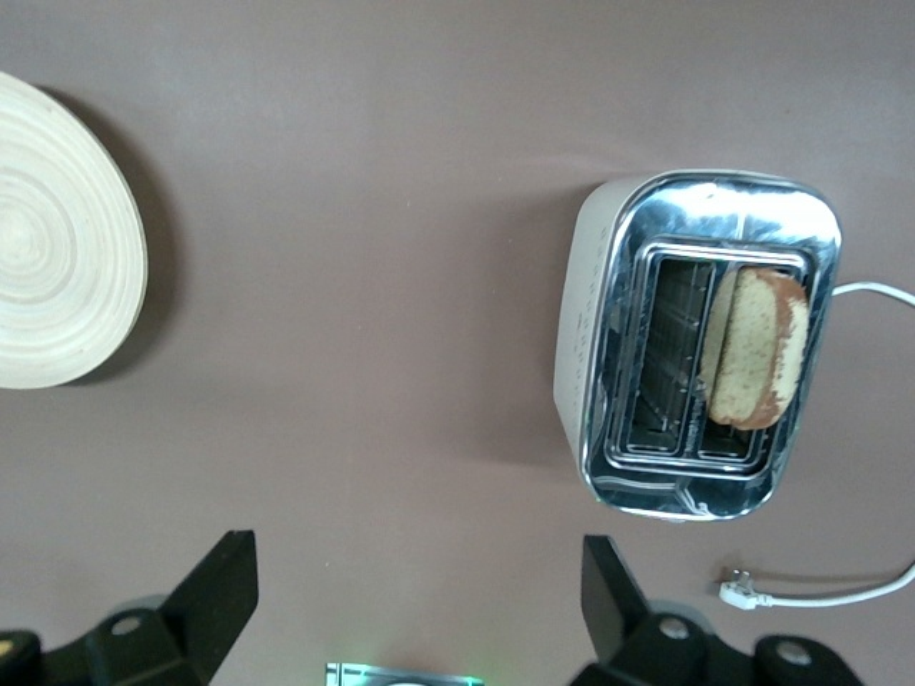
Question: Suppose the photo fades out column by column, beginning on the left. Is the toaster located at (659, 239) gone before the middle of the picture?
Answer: no

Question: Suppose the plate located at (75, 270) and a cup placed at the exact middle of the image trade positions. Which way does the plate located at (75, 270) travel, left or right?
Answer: right

